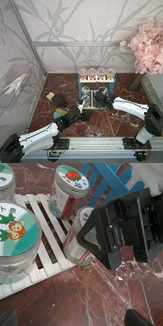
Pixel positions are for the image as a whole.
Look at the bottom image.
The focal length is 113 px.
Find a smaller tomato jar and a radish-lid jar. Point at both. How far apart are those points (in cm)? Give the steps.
Smaller tomato jar: at (72, 178), depth: about 24.9 cm
Radish-lid jar: at (0, 229), depth: about 13.2 cm
Offset in the image plane: about 15.2 cm
Depth offset = 24.9 - 13.2 = 11.7 cm
Distance = sqrt(offset in the image plane^2 + depth offset^2) = sqrt(15.2^2 + 11.7^2) = 19.2 cm
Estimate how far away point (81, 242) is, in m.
0.180
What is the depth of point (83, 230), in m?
0.160
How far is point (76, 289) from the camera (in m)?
0.246
